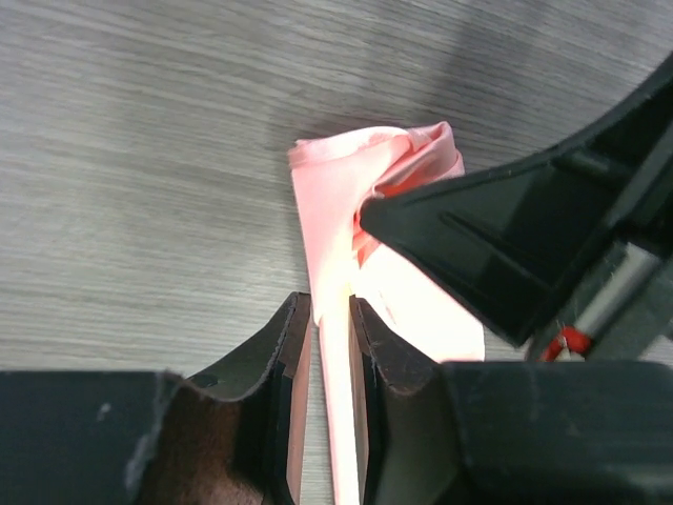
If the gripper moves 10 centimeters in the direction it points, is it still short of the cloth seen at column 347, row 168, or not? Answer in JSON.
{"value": false}

